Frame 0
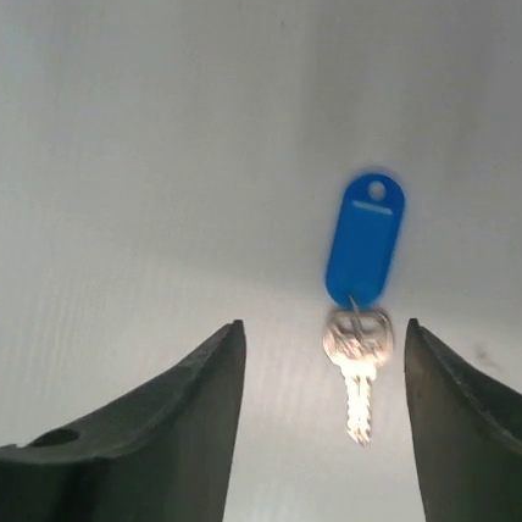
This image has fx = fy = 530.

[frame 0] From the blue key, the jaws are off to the left as seen in the photo.
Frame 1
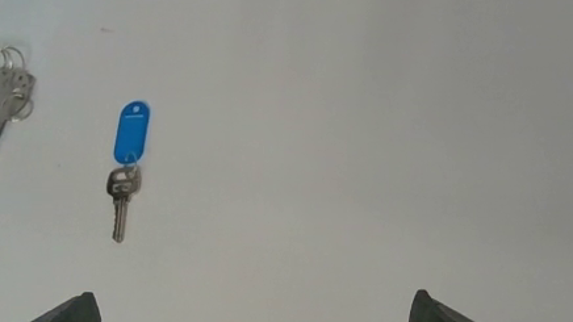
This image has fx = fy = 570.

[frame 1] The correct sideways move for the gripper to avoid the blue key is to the right.
